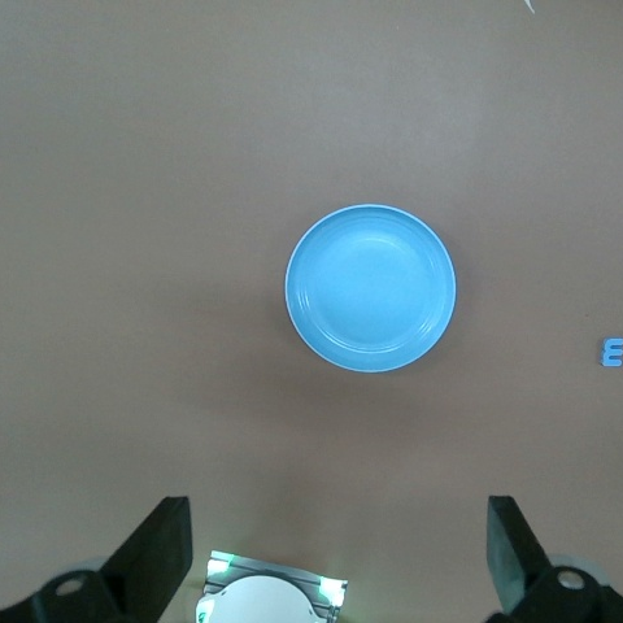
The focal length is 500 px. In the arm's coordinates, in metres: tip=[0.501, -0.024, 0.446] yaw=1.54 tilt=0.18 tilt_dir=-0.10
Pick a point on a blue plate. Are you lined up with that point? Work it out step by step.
Blue plate: pixel (370, 279)
Spot straight below the gripper: (367, 271)
Gap right in the image ≈ 0.002 m
Gap up in the image ≈ -0.010 m
Image right, in the arm's axes = (cos(yaw), sin(yaw)) = (cos(1.54), sin(1.54)) = (0.031, 1.000)
Image up, in the arm's axes = (-sin(yaw), cos(yaw)) = (-1.000, 0.031)
Move = gap right · image right + gap up · image up = 0.002 · (0.031, 1.000) + (-0.010) · (-1.000, 0.031) = (0.010, 0.002) m
New position = tip + move = (0.501, -0.024) + (0.010, 0.002) = (0.511, -0.022) m
Length of the move = √(0.010² + 0.002²) = 0.010 m
Lined up (within 0.02 m)? 0.010 < 0.02, so yes
